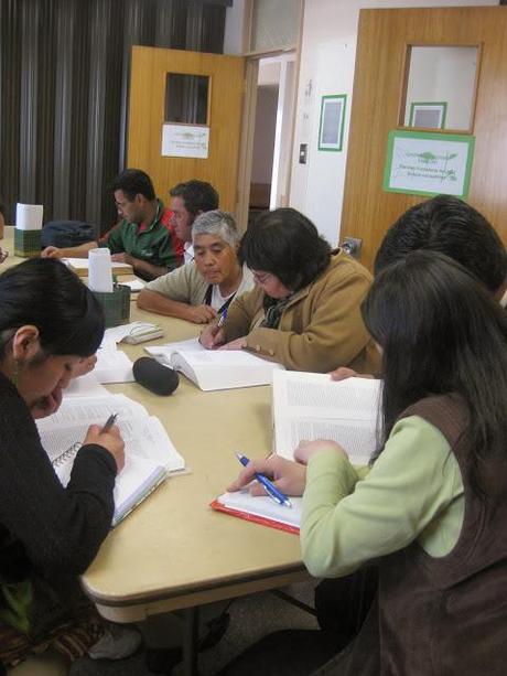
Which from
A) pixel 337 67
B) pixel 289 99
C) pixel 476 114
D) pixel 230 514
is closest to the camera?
pixel 230 514

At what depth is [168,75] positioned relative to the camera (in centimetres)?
541

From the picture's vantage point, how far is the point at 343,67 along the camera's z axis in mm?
4121

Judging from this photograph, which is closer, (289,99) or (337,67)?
(337,67)

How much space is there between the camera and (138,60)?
527 cm

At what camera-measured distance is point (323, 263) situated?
2.18 metres

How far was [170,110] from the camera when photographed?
5.63 meters

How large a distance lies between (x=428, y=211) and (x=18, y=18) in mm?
4737

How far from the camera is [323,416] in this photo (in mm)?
1545

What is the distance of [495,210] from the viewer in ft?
9.49

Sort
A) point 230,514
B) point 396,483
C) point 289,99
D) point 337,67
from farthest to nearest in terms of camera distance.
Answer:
point 289,99 > point 337,67 > point 230,514 > point 396,483

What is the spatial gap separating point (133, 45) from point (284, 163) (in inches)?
58.5

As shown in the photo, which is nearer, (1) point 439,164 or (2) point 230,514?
(2) point 230,514

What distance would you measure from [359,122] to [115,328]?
1.52 meters

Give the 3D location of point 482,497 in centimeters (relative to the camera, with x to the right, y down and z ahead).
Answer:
(29, 20, 87)

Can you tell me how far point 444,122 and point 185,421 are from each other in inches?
90.0

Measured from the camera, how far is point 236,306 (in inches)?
100.0

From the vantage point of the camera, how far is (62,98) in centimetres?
551

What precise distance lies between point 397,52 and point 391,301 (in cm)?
238

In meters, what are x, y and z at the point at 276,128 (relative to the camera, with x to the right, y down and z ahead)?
(0.23, -2.12, 7.06)

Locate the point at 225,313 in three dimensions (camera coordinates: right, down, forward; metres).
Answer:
(-0.10, -0.09, 2.58)

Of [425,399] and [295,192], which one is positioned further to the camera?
[295,192]

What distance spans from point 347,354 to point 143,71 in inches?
158
